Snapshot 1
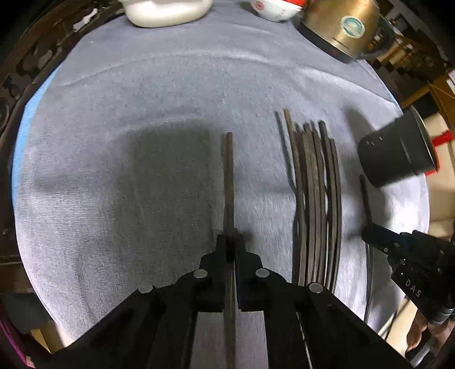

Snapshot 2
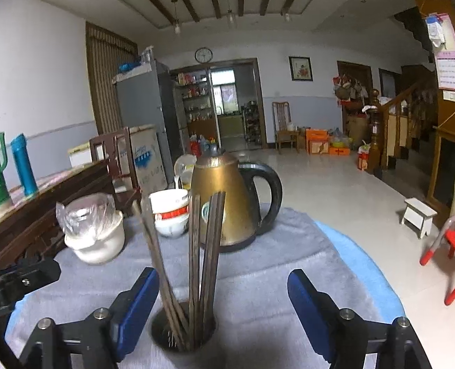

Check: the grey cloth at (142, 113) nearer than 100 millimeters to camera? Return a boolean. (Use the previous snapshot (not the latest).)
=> false
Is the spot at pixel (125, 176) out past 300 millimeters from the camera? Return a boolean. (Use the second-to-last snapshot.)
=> false
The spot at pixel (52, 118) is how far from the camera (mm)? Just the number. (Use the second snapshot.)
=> 1411
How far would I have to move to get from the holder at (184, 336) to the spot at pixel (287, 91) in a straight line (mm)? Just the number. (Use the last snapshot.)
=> 4681
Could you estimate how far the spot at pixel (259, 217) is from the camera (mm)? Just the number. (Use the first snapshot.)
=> 151
